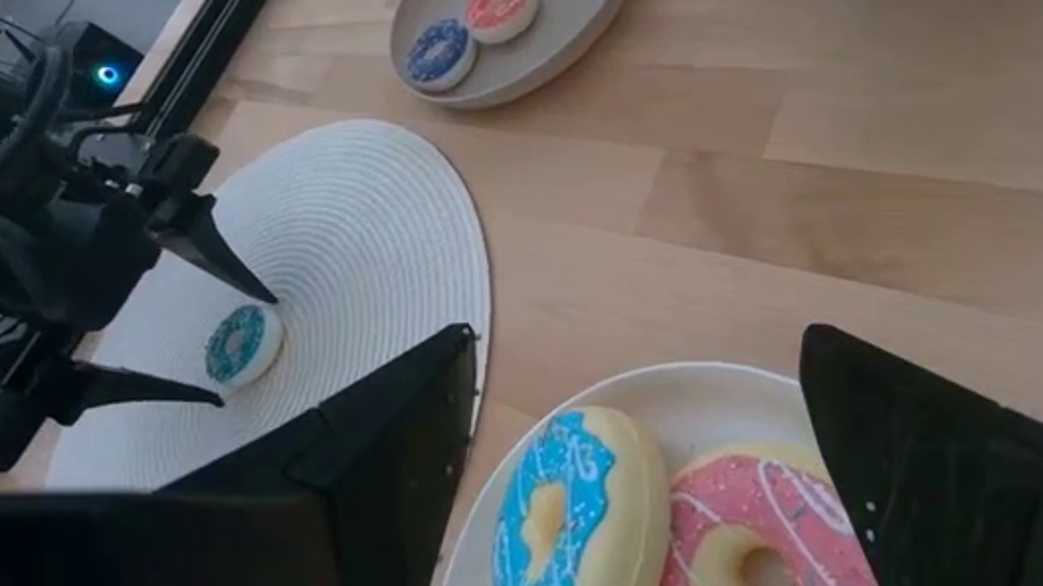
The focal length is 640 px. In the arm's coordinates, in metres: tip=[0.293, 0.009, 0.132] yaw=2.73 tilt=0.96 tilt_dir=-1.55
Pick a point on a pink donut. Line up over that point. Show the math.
Pink donut: pixel (766, 533)
Going straight down, the gripper lands at: (840, 466)
Offset right in the image ~ -0.019 m
Offset up in the image ~ -0.022 m
Image right, in the arm's axes = (cos(yaw), sin(yaw)) = (cos(2.73), sin(2.73)) = (-0.916, 0.400)
Image up, in the arm's axes = (-sin(yaw), cos(yaw)) = (-0.400, -0.916)
Move = offset right * image right + offset up * image up = -0.019 * (-0.916, 0.400) + (-0.022) * (-0.400, -0.916) = (0.026, 0.013) m
Target = tip + move = (0.293, 0.009) + (0.026, 0.013) = (0.319, 0.022) m
Length of the move = sqrt(0.026**2 + 0.013**2) = 0.029 m
Already lined up (within 0.02 m)? 0.029 >= 0.02, so no
